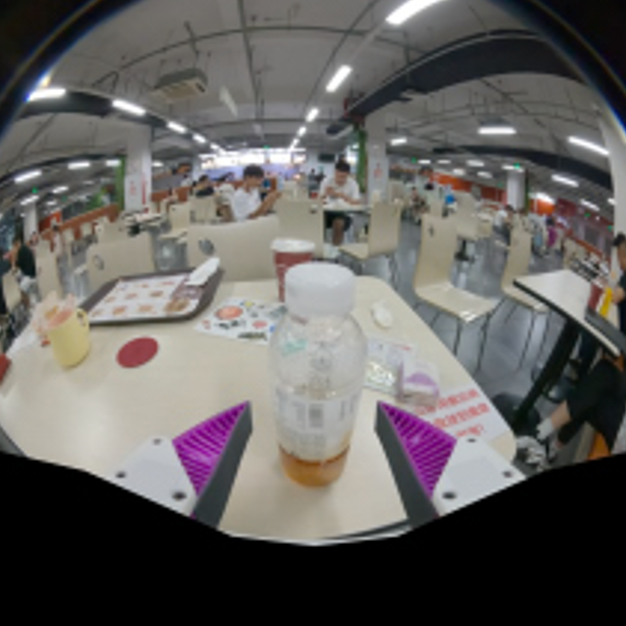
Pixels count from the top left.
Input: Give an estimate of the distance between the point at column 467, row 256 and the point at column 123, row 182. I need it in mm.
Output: 8549 mm
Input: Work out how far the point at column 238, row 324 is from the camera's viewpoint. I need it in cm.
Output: 48.0 cm
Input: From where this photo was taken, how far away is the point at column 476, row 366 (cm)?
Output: 155.6 cm
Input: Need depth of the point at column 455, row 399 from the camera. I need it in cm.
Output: 31.2 cm
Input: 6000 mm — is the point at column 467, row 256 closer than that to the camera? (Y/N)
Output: Y
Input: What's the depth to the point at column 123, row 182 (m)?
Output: 5.060 m
